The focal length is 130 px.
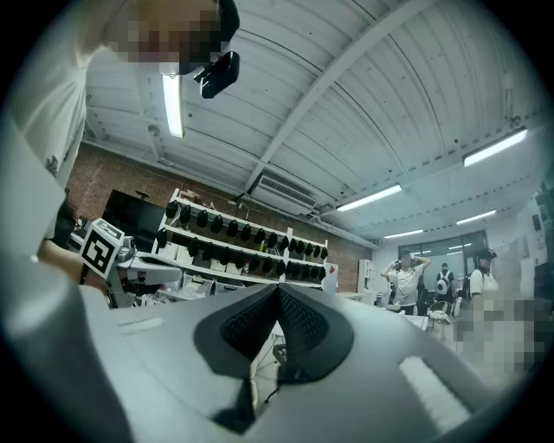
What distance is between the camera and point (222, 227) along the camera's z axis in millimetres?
2404

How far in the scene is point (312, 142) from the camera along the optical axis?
1.577 m

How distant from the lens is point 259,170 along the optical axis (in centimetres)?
203.7

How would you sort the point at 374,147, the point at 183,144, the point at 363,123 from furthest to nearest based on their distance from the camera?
the point at 183,144, the point at 374,147, the point at 363,123

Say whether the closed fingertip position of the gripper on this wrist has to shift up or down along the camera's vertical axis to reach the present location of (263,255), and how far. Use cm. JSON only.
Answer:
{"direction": "down", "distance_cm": 49.2}

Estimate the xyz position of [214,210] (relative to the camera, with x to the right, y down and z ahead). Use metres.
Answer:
(-0.983, -0.160, 1.808)

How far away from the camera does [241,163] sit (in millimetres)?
2217

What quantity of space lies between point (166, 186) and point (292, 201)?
2.551 metres

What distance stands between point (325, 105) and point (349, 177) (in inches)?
50.79

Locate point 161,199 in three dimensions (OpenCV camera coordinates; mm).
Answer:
(-2264, -420, 1957)

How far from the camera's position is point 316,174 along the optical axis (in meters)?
2.167

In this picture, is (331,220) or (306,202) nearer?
(306,202)

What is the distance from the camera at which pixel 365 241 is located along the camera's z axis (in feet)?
13.048

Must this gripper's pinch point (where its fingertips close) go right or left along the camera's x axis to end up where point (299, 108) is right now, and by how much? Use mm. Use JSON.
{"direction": "right", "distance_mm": 186}

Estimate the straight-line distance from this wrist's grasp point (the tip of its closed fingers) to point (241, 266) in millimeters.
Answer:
1892

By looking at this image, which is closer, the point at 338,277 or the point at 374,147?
the point at 374,147

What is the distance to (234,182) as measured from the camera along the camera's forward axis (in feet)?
9.221

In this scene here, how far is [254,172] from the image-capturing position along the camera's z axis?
212.3 cm

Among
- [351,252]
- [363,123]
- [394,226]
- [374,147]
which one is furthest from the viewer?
[351,252]

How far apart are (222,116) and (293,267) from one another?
99.90 inches

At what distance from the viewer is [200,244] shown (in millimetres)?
1709

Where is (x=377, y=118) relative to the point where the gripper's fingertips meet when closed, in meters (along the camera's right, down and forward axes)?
(1.090, -1.198, 0.920)

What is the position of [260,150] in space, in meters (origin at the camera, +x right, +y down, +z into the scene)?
(-0.317, -1.107, 1.862)

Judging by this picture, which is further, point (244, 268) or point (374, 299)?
point (374, 299)

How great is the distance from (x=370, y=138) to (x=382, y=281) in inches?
197.53

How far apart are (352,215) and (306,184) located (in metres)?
1.852

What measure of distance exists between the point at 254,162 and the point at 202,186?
1197mm
